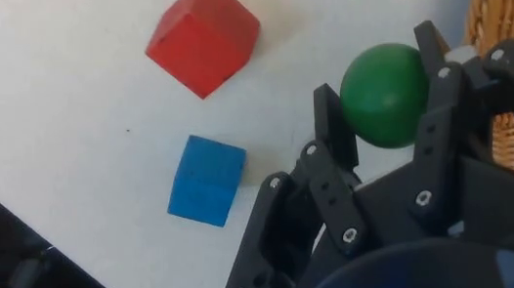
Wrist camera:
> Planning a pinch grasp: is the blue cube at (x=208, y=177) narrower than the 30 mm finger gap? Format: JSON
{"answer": false}
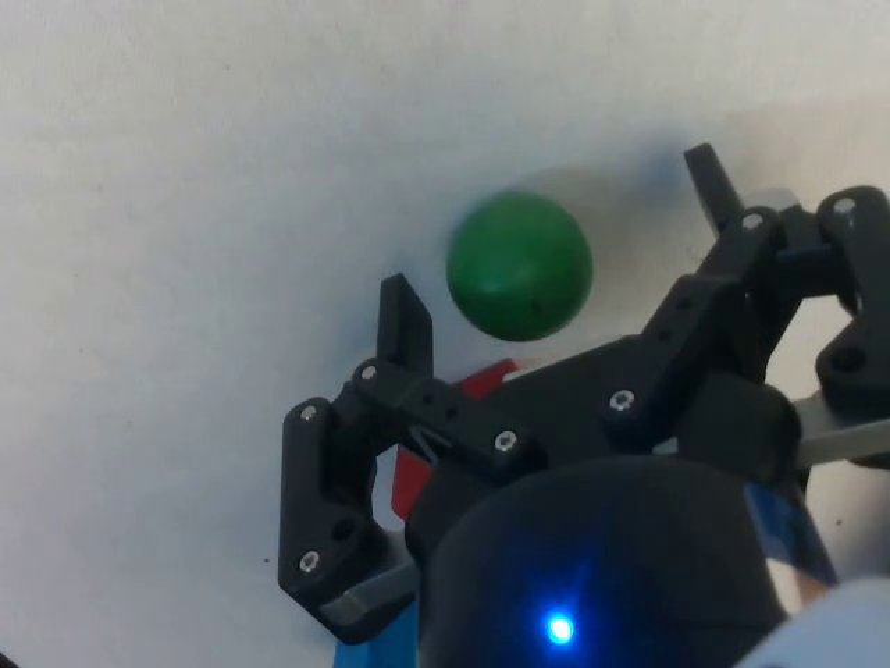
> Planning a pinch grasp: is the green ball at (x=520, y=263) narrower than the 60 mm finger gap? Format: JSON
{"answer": true}
